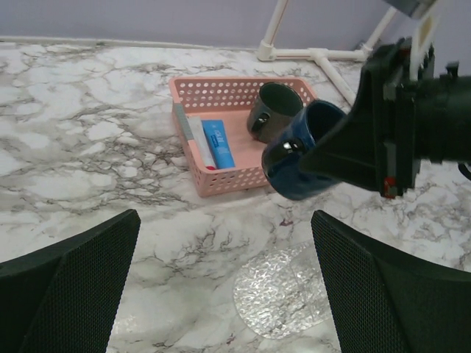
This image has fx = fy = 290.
With respect to the navy mug, does a leftward slide of the gripper in the camera image move it away from it or toward it?
Answer: away from it
In the camera image, if the gripper moves a little to the right, is it moving toward or away from the navy mug?
Answer: toward
